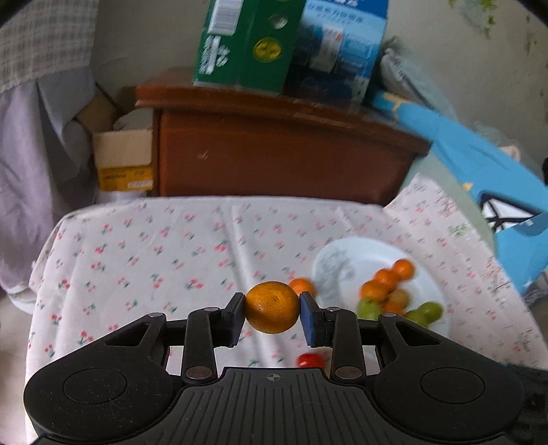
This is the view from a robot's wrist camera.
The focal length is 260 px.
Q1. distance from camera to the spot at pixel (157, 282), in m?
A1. Roughly 0.245 m

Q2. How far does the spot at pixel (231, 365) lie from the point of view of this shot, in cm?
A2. Roughly 20.0 cm

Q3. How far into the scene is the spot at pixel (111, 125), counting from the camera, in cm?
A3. Roughly 47.8 cm

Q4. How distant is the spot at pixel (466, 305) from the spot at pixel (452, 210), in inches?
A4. Roughly 6.3 in

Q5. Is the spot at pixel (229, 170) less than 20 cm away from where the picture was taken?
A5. No

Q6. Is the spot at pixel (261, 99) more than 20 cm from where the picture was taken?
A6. Yes

